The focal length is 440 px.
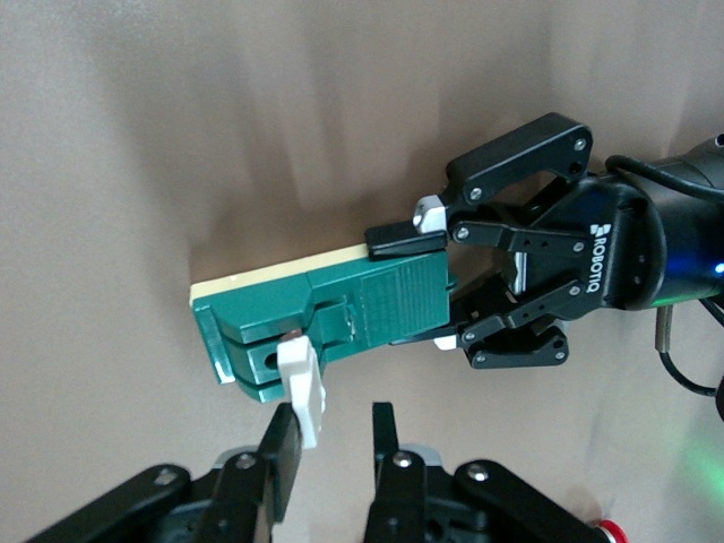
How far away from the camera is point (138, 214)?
18.7 cm

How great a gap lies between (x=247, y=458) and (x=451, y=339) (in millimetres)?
145

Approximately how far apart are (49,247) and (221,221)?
7.1 cm

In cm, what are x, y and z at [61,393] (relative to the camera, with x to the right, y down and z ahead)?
(-14.8, 5.9, 21.2)

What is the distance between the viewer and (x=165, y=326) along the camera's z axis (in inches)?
8.36

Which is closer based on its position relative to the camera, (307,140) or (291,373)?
(291,373)

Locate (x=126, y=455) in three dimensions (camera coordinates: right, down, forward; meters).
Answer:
(-0.131, 0.100, 0.237)

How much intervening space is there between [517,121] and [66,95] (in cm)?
19.9

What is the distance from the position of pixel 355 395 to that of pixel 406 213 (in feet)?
0.382

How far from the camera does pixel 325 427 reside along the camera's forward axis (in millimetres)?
270

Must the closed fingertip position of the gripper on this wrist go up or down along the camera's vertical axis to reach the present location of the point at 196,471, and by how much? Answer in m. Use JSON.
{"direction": "down", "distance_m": 0.057}

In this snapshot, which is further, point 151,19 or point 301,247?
point 301,247

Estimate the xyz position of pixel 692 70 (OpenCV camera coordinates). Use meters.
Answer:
(0.180, -0.111, 0.239)

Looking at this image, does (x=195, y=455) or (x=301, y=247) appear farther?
(x=195, y=455)

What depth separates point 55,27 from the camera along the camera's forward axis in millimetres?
154

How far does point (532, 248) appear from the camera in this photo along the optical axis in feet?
0.673

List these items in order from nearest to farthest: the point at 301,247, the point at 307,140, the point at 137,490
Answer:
1. the point at 137,490
2. the point at 307,140
3. the point at 301,247

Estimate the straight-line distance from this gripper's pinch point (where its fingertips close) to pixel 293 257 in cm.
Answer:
8.9

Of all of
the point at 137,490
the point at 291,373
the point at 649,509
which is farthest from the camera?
the point at 649,509

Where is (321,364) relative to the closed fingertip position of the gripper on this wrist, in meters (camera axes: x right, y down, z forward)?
(-0.009, -0.018, 0.034)

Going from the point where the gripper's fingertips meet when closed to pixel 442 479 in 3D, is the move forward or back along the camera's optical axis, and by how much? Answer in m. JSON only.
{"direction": "back", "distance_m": 0.048}

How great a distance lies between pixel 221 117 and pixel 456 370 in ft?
0.663

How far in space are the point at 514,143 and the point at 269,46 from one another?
111mm

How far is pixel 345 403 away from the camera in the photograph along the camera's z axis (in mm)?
267

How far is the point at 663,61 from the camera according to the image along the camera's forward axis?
23.1 centimetres

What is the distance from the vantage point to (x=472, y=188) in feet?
0.622

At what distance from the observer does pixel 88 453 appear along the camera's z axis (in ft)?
0.756
